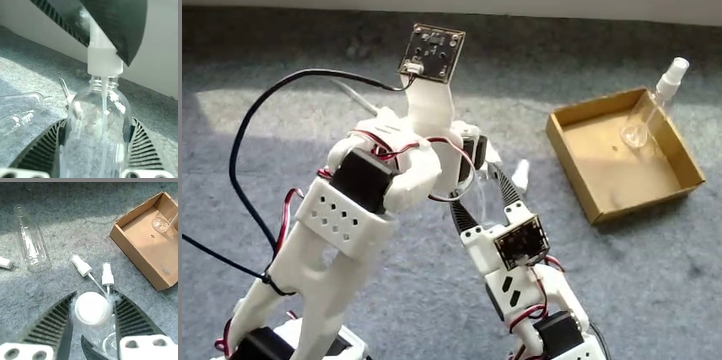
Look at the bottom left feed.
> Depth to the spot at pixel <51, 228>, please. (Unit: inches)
Roughly 13.1 inches
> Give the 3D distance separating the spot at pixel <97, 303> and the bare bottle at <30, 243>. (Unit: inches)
Roughly 9.7 inches
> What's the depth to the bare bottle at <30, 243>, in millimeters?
Roughly 317 millimeters
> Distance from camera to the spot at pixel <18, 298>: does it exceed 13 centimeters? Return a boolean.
True
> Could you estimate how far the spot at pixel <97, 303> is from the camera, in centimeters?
Roughly 11.4 centimeters
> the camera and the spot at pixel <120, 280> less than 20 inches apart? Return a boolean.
True
